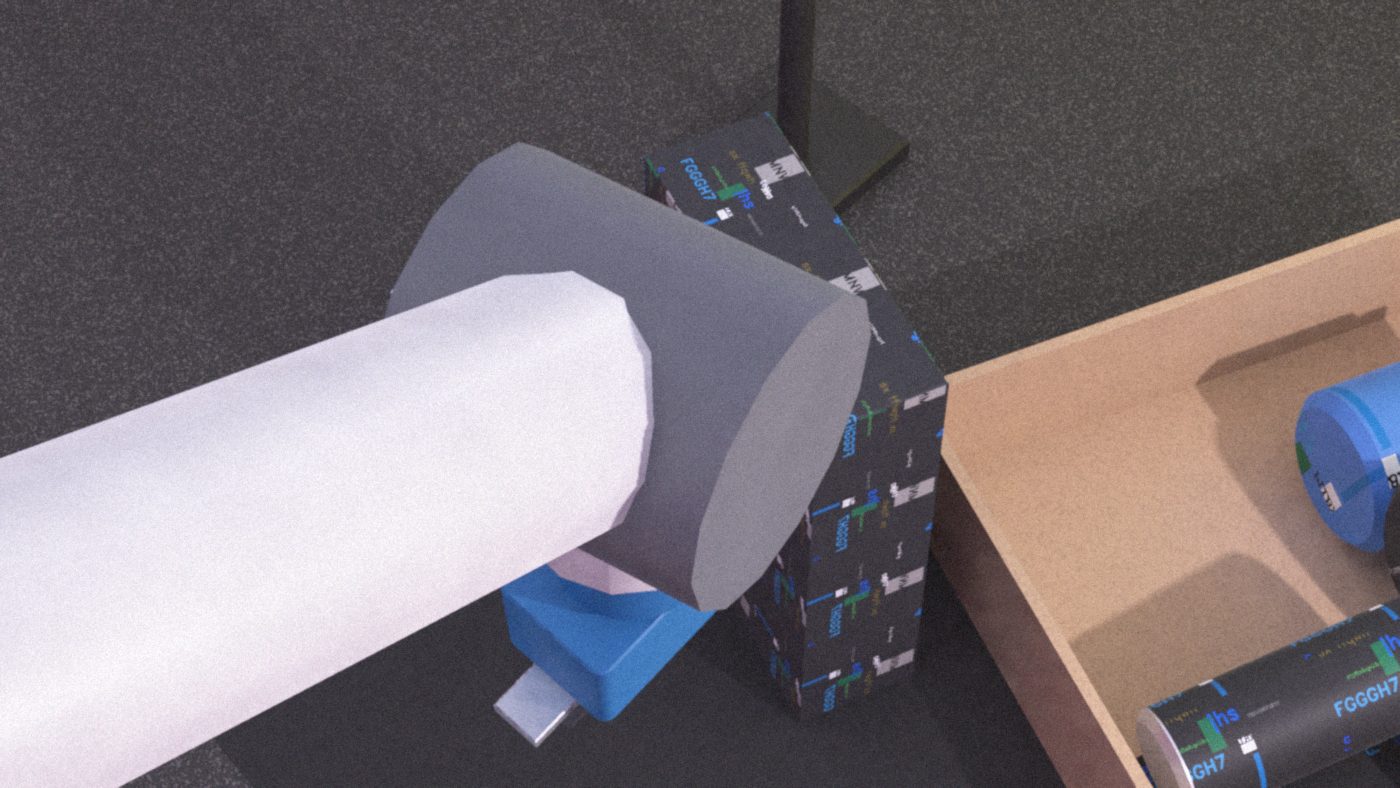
Next: pixel (1304, 469) or pixel (55, 533), which is closer to the camera?
Should be pixel (55, 533).

Next: pixel (1345, 497) or pixel (62, 770), which is closer to the camera?
Should be pixel (62, 770).

From the camera, how far is pixel (230, 786)?
It's roughly 123 cm from the lens.

190 cm: is pixel (1166, 526) farther than that from the camera? Reply YES or NO.
NO

So how far is pixel (55, 533) from pixel (1367, 481)?
Somewhere around 89 cm.

Distance of pixel (1367, 481) from the lens?
It's about 125 cm away.

Please determine how far apart pixel (1345, 497) and pixel (1304, 469) are.
Close to 4 cm.

